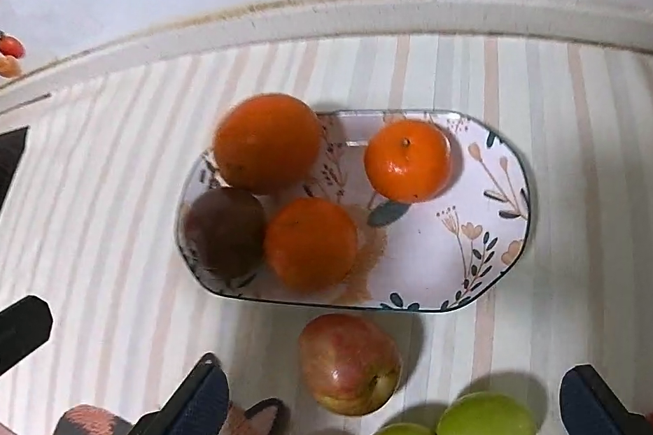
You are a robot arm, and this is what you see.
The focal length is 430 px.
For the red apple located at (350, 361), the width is 6 cm.
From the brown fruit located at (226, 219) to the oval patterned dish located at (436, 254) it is 15 cm.
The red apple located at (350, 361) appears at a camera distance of 24 cm.
